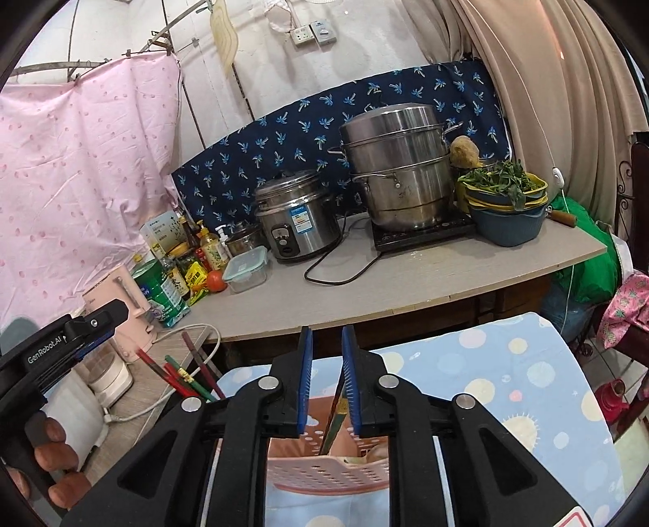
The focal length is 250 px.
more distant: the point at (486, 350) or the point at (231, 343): the point at (231, 343)
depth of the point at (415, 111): 46.8 cm
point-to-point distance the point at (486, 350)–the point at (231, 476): 41.2 cm
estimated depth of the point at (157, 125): 80.1 cm
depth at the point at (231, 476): 4.0 cm
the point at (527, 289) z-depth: 53.6 cm
